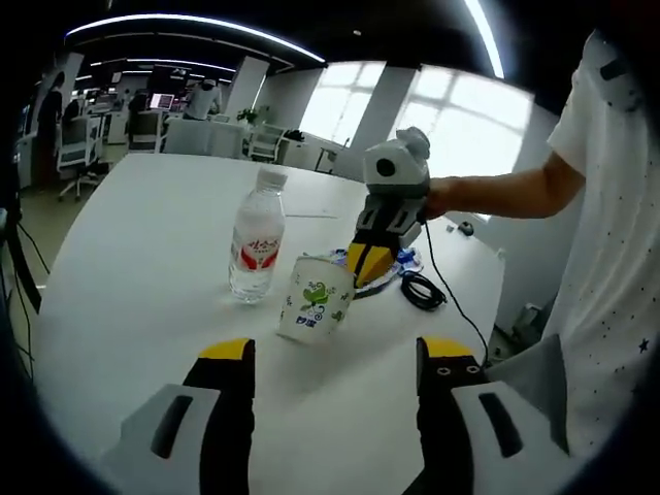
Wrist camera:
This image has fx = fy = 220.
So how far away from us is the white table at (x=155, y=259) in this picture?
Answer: 248mm.
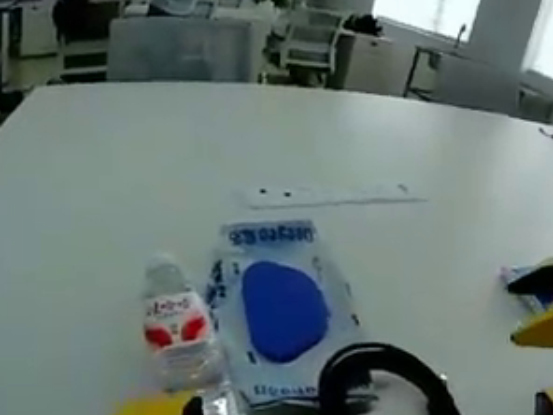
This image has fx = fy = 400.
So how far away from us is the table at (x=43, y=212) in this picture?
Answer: 430mm.
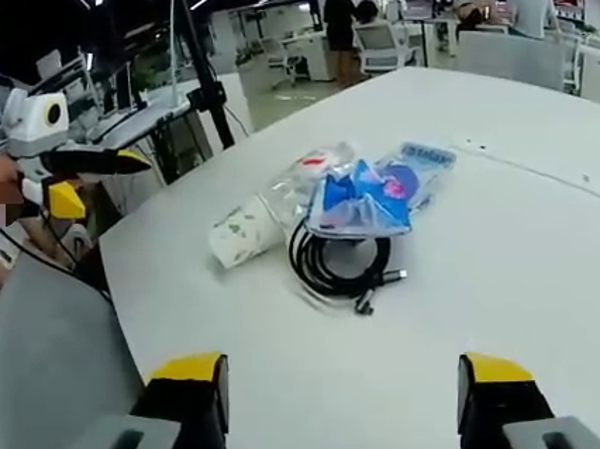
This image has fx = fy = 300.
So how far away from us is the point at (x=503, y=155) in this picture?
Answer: 401mm.
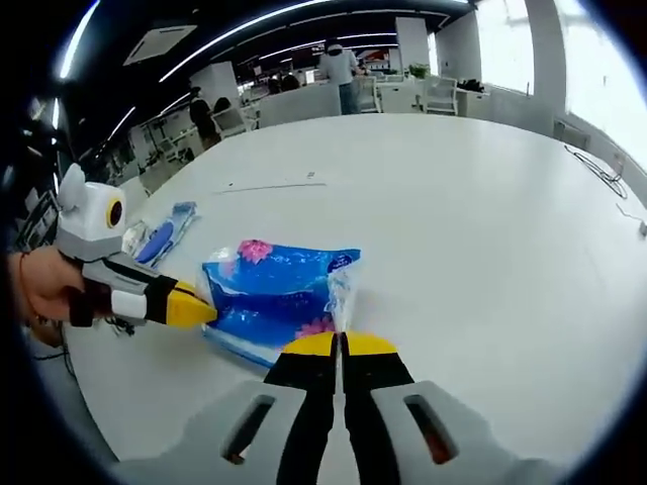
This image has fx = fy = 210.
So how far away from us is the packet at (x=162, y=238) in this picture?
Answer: 309mm.
